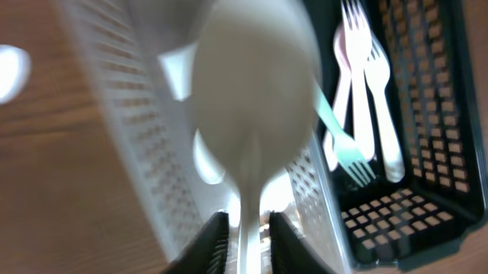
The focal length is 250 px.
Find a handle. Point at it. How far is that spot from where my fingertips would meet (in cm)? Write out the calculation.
Where the fingertips would meet: at (243, 225), depth ≈ 9.5 cm
Handle: at (389, 138), depth ≈ 26.0 cm
Forward = object depth - fingertip depth = 26.0 - 9.5 = 16.5 cm
Right of the fingertips ≈ 15.3 cm
Down from the fingertips ≈ -3.3 cm
Straight-line distance = sqrt(forward^2 + right^2 + down^2) = sqrt(16.5^2 + 15.3^2 + (-3.3)^2) = 22.7 cm
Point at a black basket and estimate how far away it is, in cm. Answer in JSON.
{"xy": [410, 218], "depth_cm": 22.4}
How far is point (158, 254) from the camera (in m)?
0.27
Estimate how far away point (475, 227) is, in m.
0.20
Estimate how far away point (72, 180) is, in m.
0.25
